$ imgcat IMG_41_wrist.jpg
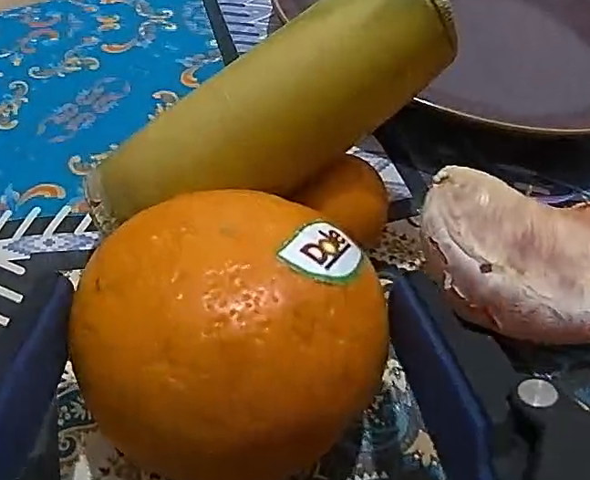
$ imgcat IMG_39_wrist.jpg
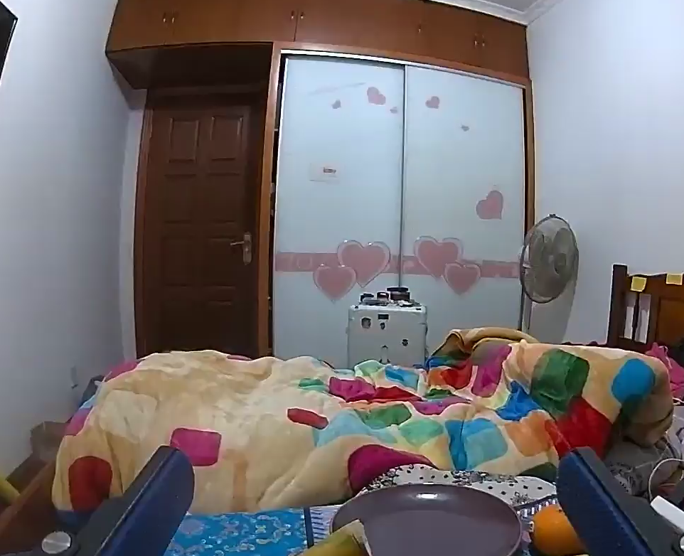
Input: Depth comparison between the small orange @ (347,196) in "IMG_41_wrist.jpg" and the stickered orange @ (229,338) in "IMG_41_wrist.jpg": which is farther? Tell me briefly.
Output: My answer is the small orange.
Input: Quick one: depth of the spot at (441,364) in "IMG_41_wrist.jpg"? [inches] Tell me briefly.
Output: Around 3.6 in.
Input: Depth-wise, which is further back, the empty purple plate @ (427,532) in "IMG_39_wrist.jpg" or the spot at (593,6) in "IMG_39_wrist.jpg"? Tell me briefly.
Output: The spot at (593,6) in "IMG_39_wrist.jpg" is further away.
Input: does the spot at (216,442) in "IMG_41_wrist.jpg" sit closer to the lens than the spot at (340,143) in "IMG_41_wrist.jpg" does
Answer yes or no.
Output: Yes
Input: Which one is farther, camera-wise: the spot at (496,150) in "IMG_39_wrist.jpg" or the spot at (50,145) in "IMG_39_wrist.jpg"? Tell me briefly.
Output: The spot at (496,150) in "IMG_39_wrist.jpg", I'd say.
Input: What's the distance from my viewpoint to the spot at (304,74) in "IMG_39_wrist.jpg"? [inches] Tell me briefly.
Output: Somewhere near 88.6 in.
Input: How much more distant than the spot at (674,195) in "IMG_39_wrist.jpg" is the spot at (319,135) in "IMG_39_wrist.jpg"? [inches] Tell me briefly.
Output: 37.3 in farther.
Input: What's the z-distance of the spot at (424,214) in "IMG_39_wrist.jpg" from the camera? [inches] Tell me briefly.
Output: About 92.4 in from the camera.
